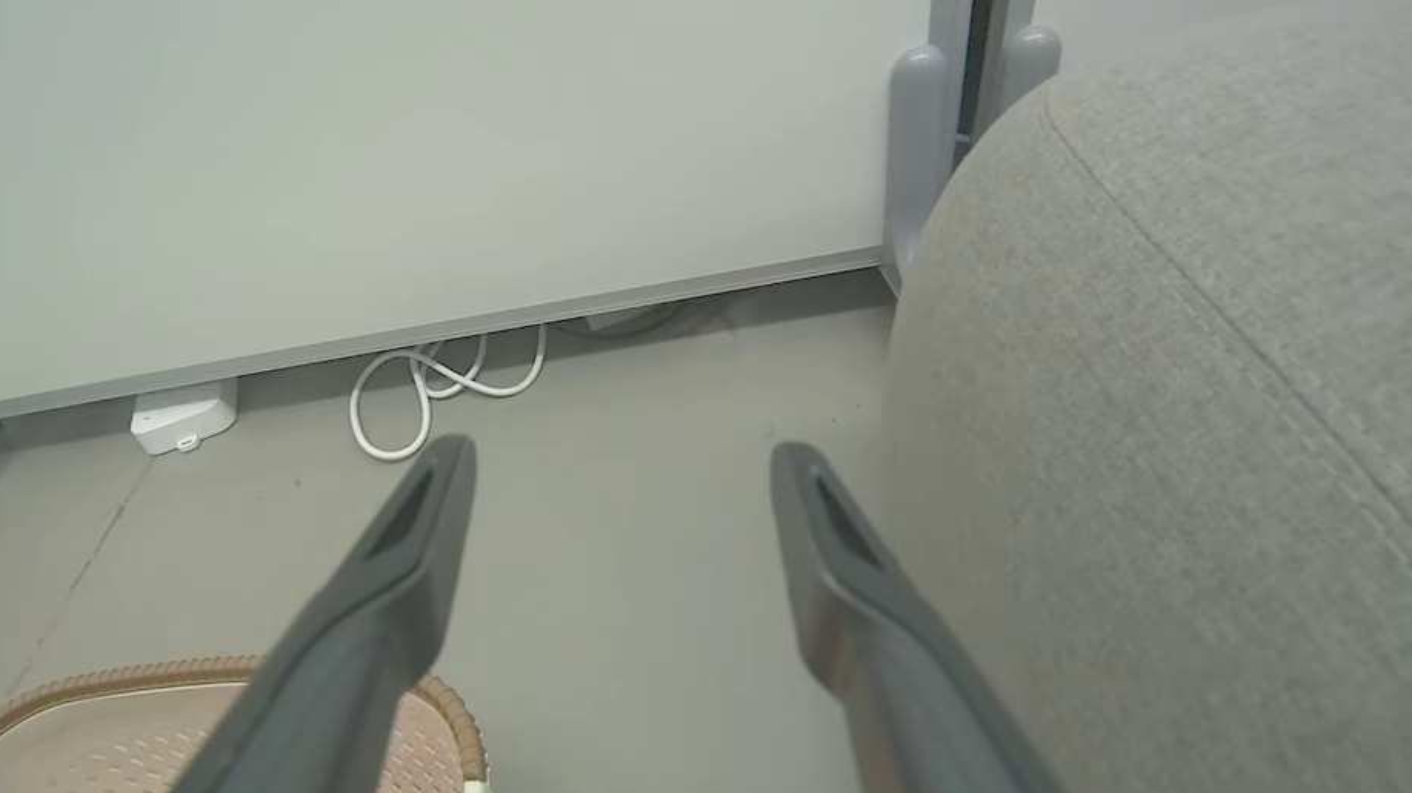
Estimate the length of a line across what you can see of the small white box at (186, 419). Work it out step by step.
Actual size ~ 10.2 cm
Edges: (129, 430), (235, 410)
Size in the image = sqrt((235 - 129)**2 + (430 - 410)**2) = 108 px
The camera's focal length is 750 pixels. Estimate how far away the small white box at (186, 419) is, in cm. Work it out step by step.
Depth = focal length * actual size / size in the image = 750 * 10.2 / 108 = 70.8 cm
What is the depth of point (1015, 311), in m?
0.238
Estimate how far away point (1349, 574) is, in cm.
13.2
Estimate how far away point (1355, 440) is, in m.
0.141
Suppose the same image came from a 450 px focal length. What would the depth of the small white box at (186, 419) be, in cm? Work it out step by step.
Depth = focal length * actual size / size in the image = 450 * 10.2 / 108 = 42.5 cm
